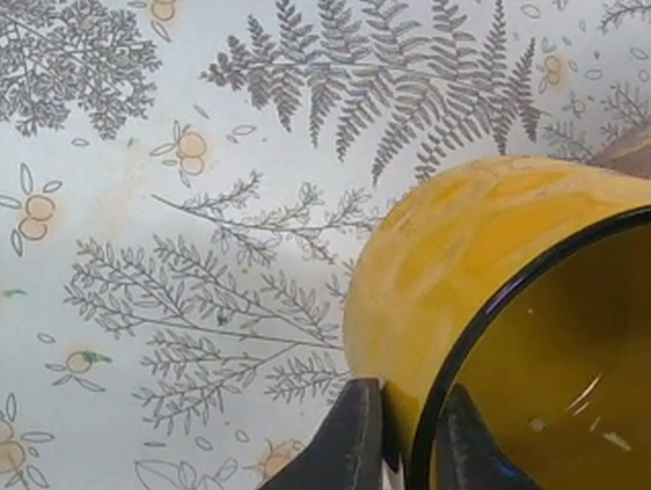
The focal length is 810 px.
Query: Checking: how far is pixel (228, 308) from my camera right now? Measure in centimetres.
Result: 32.9 centimetres
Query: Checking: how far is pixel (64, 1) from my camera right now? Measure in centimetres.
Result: 31.5 centimetres
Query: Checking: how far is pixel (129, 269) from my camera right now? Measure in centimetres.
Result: 31.7 centimetres
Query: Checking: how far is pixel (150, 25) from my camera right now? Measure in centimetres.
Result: 32.4 centimetres
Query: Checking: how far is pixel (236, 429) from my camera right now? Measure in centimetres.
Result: 32.7 centimetres
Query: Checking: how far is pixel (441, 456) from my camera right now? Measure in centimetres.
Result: 11.3 centimetres
